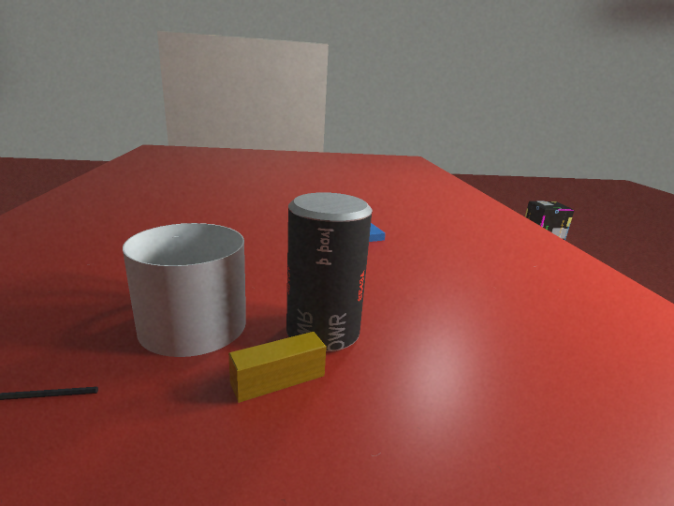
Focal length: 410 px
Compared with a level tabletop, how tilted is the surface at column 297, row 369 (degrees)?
90 degrees
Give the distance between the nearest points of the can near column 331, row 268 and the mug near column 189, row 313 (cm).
3.7 centimeters
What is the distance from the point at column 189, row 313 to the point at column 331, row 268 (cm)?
11.4 centimeters
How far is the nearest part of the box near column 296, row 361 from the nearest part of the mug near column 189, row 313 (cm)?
4.4 centimeters
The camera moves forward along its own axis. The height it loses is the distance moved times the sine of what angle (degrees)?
23 degrees
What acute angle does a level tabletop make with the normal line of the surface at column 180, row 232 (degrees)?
0 degrees
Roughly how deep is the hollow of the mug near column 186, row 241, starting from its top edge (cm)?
7.8 centimeters
